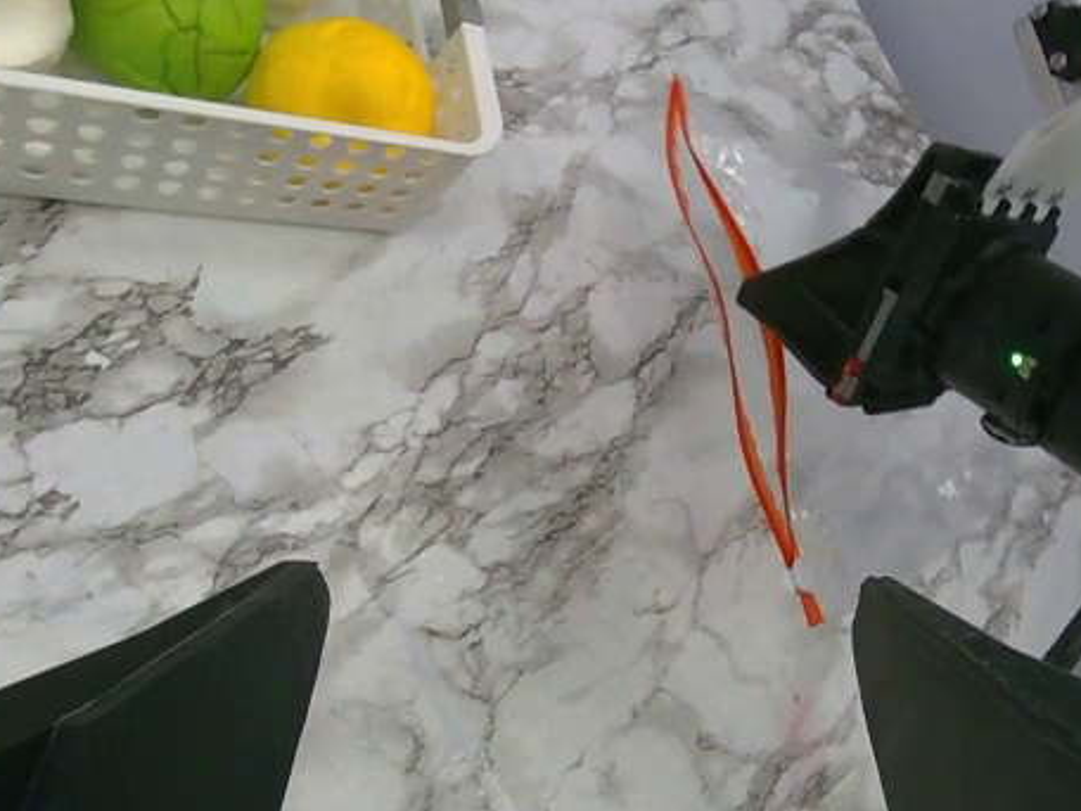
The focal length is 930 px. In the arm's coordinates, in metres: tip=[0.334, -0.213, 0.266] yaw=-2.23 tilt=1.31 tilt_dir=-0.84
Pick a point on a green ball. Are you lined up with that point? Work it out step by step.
Green ball: at (169, 3)
Spot straight below the gripper: (232, 745)
Offset right in the picture: about -0.076 m
Offset up in the picture: about 0.250 m
Picture right, in the arm's axes = (cos(yaw), sin(yaw)) = (cos(-2.23), sin(-2.23)) = (-0.612, -0.790)
Picture up, in the arm's axes = (-sin(yaw), cos(yaw)) = (0.790, -0.612)
Move = offset right * picture right + offset up * picture up = -0.076 * (-0.612, -0.790) + 0.250 * (0.790, -0.612) = (0.244, -0.093) m
New position = tip + move = (0.334, -0.213) + (0.244, -0.093) = (0.578, -0.306) m
Length of the move = sqrt(0.244^2 + (-0.093)^2) = 0.261 m
Lined up (within 0.02 m)? 0.261 >= 0.02, so no
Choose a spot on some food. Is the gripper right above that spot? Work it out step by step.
Food: at (347, 69)
Spot straight below the gripper: (232, 745)
Offset right in the picture: about -0.010 m, ignoring height (the point only appears right of the landing spot because of the viewpoint)
Offset up in the picture: about 0.250 m
Picture right, in the arm's axes = (cos(yaw), sin(yaw)) = (cos(-2.23), sin(-2.23)) = (-0.612, -0.790)
Picture up, in the arm's axes = (-sin(yaw), cos(yaw)) = (0.790, -0.612)
Move = offset right * picture right + offset up * picture up = -0.010 * (-0.612, -0.790) + 0.250 * (0.790, -0.612) = (0.204, -0.145) m
New position = tip + move = (0.334, -0.213) + (0.204, -0.145) = (0.538, -0.358) m
Length of the move = sqrt(0.204^2 + (-0.145)^2) = 0.250 m
Lined up (within 0.02 m)? 0.250 >= 0.02, so no
